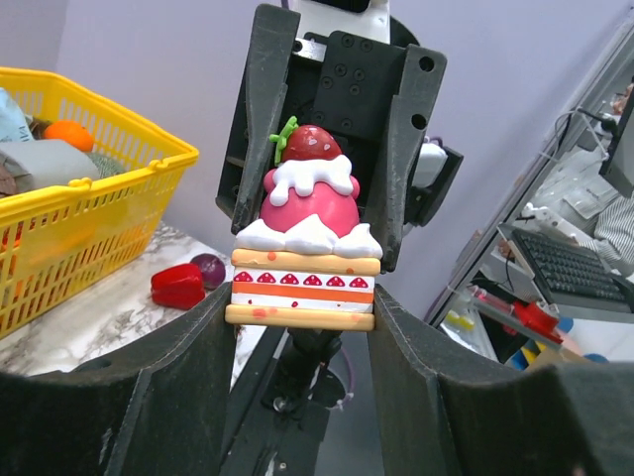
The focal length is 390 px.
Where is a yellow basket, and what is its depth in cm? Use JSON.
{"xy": [69, 235], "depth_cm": 48.8}
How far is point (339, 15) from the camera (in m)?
0.210
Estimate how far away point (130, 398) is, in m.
0.064
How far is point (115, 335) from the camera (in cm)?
58.2
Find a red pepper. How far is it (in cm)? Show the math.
Position in the image: (176, 287)
Opposite edges: (152, 293), (203, 283)
Apparent size = √((203 − 152)² + (293 − 283)²) = 52 px
Actual size ≈ 8.7 cm
Distance = focal length × actual size ÷ apparent size = 390 × 8.7 ÷ 52 = 65.2 cm
